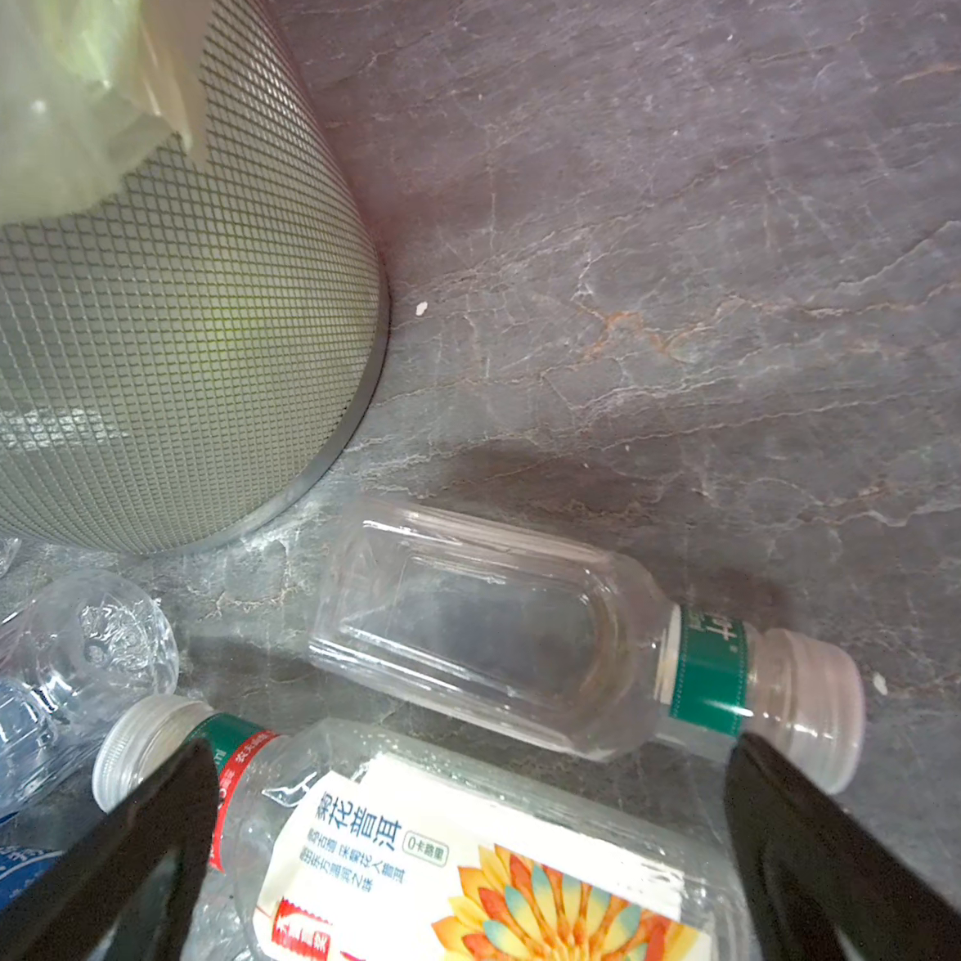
Wrist camera view: which way, up or down, to aim the gripper at the flower-labelled bottle near (x=388, y=850)?
Down
Tell me the along-axis distance from the gripper's tips to the flower-labelled bottle near (x=388, y=850).
2.7cm
Quick one: lateral offset from the jaws to the flower-labelled bottle near (x=388, y=850)?
1.9cm to the left
